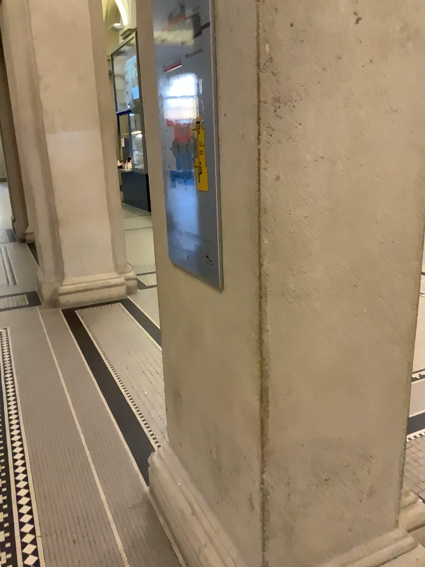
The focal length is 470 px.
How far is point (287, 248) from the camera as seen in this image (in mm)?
1181

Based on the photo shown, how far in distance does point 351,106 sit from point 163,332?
112cm

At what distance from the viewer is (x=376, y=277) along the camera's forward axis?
1332 millimetres

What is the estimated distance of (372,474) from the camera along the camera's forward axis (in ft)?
4.99

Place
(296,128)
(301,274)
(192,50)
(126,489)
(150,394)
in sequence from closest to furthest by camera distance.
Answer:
1. (296,128)
2. (301,274)
3. (192,50)
4. (126,489)
5. (150,394)

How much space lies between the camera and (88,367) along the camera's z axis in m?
3.51

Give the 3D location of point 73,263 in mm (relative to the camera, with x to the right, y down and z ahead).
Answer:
(-1466, -145, 4992)

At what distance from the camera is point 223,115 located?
1.20 meters

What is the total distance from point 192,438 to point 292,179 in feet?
3.72

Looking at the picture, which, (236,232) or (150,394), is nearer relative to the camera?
(236,232)

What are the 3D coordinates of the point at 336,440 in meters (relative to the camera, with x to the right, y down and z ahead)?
(0.37, 0.49, 1.41)

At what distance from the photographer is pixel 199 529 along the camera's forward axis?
5.82 ft

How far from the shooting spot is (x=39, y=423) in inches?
112

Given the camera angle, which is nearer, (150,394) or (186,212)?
(186,212)

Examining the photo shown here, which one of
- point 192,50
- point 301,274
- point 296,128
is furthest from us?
point 192,50

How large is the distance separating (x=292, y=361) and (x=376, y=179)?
53 cm

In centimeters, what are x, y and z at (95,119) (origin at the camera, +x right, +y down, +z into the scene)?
(-121, -164, 490)

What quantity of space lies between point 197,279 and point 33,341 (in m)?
2.97

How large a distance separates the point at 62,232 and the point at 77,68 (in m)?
1.60

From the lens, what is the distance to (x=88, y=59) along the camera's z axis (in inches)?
183

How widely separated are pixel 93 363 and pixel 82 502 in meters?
1.48

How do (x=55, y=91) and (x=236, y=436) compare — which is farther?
(x=55, y=91)

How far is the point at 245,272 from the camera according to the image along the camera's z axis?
1.22m
